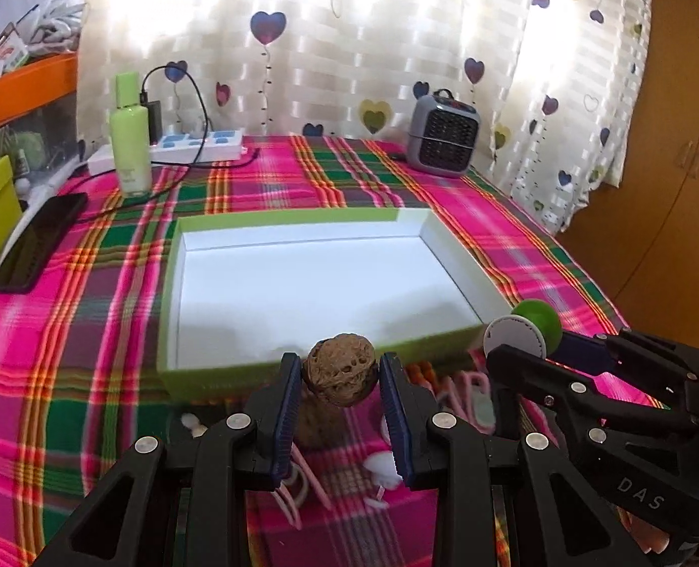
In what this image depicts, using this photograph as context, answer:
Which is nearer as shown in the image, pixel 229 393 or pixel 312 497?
pixel 312 497

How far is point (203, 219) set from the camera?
23.2 centimetres

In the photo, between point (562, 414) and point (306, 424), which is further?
point (306, 424)

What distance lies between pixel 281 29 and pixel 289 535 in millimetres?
619

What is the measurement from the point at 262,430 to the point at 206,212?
27.9cm

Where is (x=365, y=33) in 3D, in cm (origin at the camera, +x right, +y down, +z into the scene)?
(3.5, -47.6, 45.1)

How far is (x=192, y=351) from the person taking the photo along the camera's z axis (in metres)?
0.18

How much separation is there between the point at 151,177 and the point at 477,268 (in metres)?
0.38

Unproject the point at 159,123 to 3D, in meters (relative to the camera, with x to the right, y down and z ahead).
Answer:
(-0.285, -0.243, 0.363)

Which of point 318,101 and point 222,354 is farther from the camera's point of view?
point 318,101

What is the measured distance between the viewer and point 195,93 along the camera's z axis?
0.45 m

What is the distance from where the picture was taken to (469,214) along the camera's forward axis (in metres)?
0.40

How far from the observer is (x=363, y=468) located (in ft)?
0.49

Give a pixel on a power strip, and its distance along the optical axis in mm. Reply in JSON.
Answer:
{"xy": [198, 143], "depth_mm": 380}

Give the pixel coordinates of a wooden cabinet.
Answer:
(668, 165)

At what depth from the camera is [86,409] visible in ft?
0.42

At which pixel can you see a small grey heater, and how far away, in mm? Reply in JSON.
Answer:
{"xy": [443, 135], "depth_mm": 436}

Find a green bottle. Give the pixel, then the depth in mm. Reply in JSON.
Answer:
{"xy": [130, 141], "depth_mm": 256}

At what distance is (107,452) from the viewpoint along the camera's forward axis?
0.12m

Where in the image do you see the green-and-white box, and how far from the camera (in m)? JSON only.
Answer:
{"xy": [218, 373], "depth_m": 0.144}

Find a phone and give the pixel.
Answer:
[39,247]

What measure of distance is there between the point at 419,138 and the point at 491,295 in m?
0.32

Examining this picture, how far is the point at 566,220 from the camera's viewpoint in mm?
860
